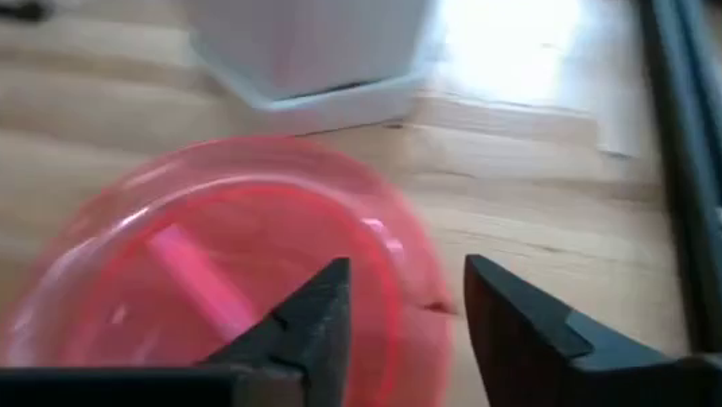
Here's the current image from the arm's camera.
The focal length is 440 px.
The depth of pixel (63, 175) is 210 millimetres.
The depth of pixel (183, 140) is 216 millimetres.
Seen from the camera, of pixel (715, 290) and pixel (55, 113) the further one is pixel (55, 113).
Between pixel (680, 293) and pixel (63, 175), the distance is 270 millimetres.
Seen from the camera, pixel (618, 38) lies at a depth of 226 millimetres.
